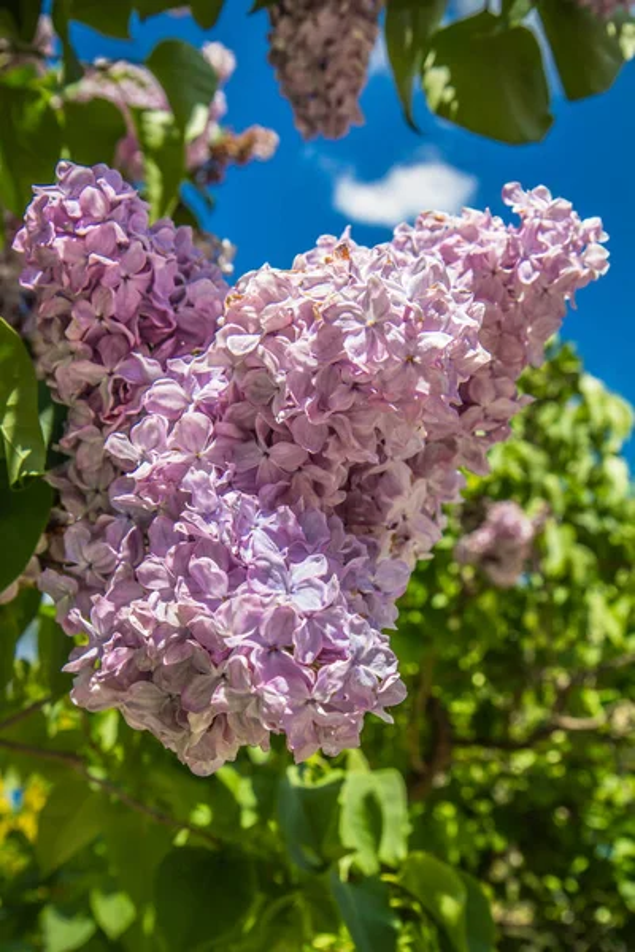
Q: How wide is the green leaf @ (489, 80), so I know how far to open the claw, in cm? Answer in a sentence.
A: The green leaf @ (489, 80) is approximately 5.5cm in width.
